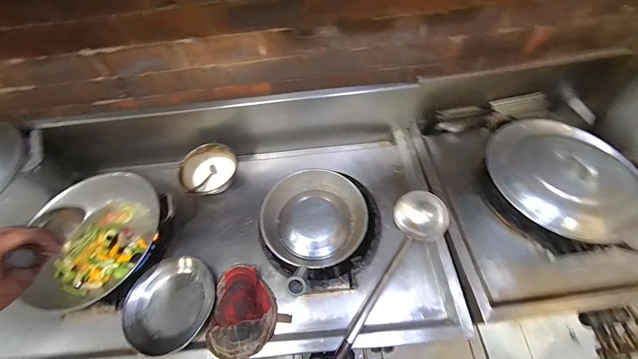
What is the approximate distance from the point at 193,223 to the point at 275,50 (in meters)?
0.545

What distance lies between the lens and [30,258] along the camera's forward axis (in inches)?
12.20

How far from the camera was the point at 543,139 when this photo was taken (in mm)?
730

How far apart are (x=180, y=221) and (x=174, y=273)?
5.84 inches

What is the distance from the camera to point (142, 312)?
2.174 feet

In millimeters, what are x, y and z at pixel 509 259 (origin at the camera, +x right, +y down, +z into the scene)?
(503, 211, 716)

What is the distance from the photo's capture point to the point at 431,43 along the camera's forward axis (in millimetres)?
734

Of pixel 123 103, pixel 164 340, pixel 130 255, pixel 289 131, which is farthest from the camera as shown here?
pixel 289 131

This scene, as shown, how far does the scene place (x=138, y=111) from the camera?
32.53 inches

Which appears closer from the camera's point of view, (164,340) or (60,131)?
(164,340)

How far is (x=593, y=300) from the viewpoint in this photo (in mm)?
635

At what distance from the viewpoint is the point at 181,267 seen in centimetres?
69.2

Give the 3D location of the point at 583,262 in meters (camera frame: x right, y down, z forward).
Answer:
(0.648, 0.203, 0.664)

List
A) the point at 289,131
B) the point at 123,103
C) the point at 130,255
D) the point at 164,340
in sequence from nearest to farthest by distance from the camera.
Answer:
the point at 164,340, the point at 130,255, the point at 123,103, the point at 289,131

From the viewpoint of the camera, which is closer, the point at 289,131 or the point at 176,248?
the point at 176,248

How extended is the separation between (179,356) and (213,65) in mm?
708

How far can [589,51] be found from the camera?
788 millimetres

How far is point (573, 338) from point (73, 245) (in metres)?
1.981

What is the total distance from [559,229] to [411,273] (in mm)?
371

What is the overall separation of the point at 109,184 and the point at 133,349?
17.50 inches

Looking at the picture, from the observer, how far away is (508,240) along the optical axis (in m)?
0.736

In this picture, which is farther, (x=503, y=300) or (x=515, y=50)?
(x=515, y=50)

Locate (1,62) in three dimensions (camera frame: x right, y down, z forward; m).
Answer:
(-0.801, -0.295, 0.684)
